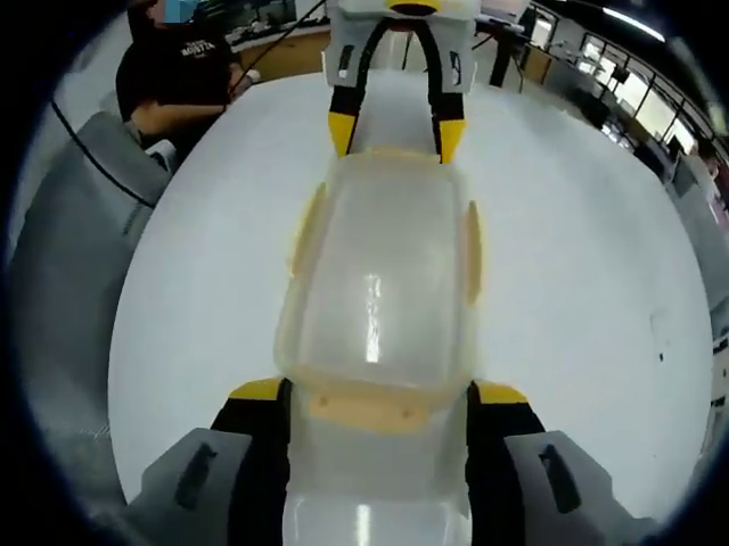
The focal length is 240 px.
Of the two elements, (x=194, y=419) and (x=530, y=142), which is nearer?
(x=194, y=419)

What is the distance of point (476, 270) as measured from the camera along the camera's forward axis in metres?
0.148

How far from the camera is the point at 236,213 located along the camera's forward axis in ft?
0.565

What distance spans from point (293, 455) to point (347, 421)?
0.040m

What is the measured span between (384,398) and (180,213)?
24.4cm

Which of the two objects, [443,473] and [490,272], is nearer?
[443,473]

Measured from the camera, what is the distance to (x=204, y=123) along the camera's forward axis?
47.3 cm

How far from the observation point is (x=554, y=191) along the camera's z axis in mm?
187

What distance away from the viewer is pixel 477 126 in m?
0.228

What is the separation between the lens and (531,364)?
12.3 centimetres

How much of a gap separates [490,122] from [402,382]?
1.024 ft

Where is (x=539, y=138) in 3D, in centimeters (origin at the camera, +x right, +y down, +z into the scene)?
(22.9, -19.3, 23.4)

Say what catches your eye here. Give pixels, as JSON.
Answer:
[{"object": "seated person", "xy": [182, 68]}]

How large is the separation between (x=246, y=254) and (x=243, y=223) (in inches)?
1.21

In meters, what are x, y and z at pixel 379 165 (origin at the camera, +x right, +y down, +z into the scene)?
(0.005, -0.093, 0.185)

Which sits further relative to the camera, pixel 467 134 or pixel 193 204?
pixel 467 134

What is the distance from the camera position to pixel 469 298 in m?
0.140

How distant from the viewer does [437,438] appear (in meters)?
0.108
